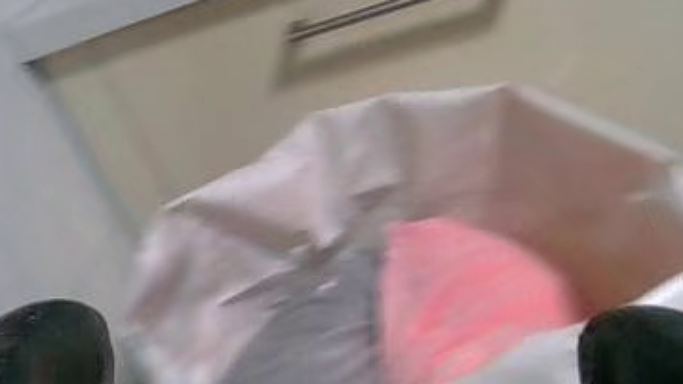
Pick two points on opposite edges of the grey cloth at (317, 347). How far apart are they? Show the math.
True span ≈ 10.5 cm
Endpoints: (244, 350), (377, 345)
Span in pixels = sqrt((377 - 244)^2 + (350 - 345)^2) = 133 px
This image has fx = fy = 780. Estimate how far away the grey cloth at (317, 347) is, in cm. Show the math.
Distance from the camera = focal length * true span / span in pixels = 780 * 10.5 / 133 = 61.6 cm
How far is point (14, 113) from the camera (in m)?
0.67
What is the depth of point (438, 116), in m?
0.60
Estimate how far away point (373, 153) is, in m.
0.63
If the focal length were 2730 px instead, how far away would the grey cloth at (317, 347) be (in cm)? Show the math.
Distance from the camera = focal length * true span / span in pixels = 2730 * 10.5 / 133 = 215.5 cm
